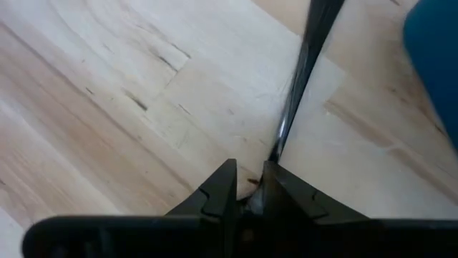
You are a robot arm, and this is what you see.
gripper-frame in-plane fingertip move to the black utensil located at (300,72) (centimeters; positive means right and up) ... [2.7, 4.2]
gripper advance needed to reach the black utensil located at (300,72) (centimeters) ... 2.9
